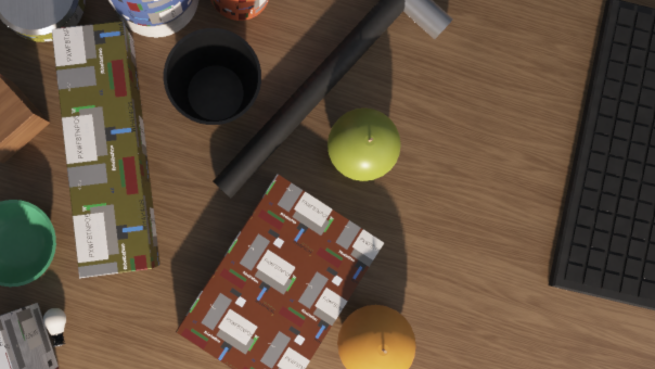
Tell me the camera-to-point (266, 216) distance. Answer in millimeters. 710
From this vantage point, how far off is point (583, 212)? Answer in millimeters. 762
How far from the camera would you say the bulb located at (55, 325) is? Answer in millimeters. 693
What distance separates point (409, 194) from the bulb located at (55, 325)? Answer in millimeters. 369
